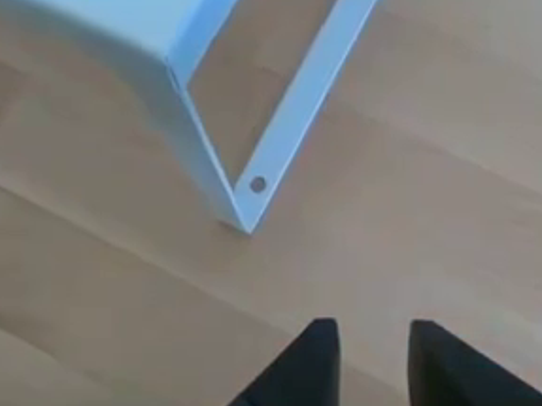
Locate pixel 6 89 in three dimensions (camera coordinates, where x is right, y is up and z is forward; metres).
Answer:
(-0.105, 0.045, 0.259)

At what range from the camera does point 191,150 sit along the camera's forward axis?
16.1 centimetres

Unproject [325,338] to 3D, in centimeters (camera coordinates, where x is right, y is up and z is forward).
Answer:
(0.9, -2.1, 9.3)

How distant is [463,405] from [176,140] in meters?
0.10

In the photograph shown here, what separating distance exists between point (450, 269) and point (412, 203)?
0.093 ft

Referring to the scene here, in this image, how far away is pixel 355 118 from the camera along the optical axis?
0.24 m

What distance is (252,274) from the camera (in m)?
0.22

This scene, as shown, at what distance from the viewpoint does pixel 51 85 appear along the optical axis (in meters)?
0.26

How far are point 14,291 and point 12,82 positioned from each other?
8.8cm

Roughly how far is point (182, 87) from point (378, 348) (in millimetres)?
121

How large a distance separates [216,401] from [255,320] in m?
0.03

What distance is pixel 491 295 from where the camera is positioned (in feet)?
0.69

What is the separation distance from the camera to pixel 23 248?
23.2cm

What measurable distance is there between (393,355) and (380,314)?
15mm

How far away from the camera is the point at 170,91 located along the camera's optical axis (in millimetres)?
127

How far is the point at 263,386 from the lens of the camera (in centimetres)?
7.6

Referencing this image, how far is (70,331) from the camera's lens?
219 mm

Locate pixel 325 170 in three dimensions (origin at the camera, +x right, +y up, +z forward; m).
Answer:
(0.021, 0.012, 0.233)
